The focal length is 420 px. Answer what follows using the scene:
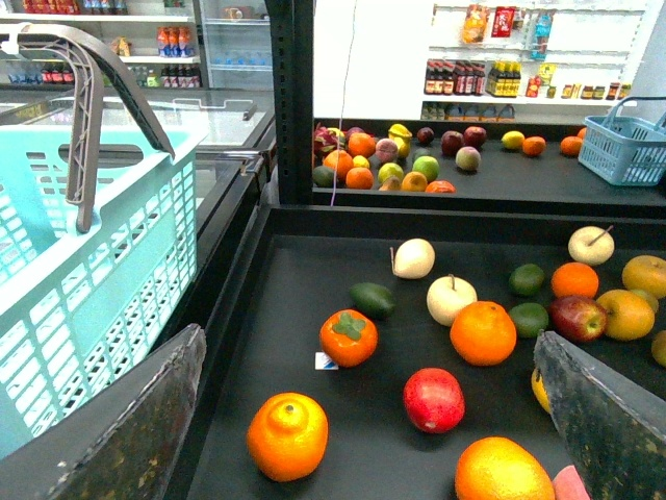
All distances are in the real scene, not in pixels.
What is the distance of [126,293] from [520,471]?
432 millimetres

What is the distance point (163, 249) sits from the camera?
1.474 feet

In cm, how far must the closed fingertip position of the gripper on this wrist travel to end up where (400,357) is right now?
57.3

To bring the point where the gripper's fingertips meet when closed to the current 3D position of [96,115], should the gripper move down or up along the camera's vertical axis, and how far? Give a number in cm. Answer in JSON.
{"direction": "up", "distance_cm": 11.9}

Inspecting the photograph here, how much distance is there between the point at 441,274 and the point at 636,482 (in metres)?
0.796

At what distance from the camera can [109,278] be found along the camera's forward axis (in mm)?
349

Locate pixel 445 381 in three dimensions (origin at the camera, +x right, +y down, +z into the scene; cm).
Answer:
(14.5, 16.3, 53.1)

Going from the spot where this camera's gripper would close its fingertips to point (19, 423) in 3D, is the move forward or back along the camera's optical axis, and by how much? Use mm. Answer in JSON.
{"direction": "forward", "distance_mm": 171}

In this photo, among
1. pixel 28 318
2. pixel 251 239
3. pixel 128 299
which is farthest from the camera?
pixel 251 239

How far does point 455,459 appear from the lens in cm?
50.8

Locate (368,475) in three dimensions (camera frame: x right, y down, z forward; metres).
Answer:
(0.043, 0.262, 0.489)

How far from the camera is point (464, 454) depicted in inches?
18.53

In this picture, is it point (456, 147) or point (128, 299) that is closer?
point (128, 299)

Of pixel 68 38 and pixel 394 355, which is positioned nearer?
pixel 68 38

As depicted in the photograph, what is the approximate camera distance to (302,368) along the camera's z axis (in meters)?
0.627

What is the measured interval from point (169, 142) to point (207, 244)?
256 mm

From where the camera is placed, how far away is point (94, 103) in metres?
0.284

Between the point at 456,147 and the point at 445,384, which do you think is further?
the point at 456,147

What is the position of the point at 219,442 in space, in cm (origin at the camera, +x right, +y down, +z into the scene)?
(-14.3, 23.5, 51.8)

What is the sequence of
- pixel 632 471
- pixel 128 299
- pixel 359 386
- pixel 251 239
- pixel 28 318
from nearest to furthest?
pixel 632 471 → pixel 28 318 → pixel 128 299 → pixel 359 386 → pixel 251 239

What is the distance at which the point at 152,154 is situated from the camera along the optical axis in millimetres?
438

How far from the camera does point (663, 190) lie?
1.304m

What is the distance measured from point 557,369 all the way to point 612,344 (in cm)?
74.1

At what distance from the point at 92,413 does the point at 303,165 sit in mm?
895

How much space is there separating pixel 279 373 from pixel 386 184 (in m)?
0.672

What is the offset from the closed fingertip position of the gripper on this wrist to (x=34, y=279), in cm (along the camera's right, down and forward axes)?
(-19.8, -0.5, 15.9)

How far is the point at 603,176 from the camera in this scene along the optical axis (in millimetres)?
1362
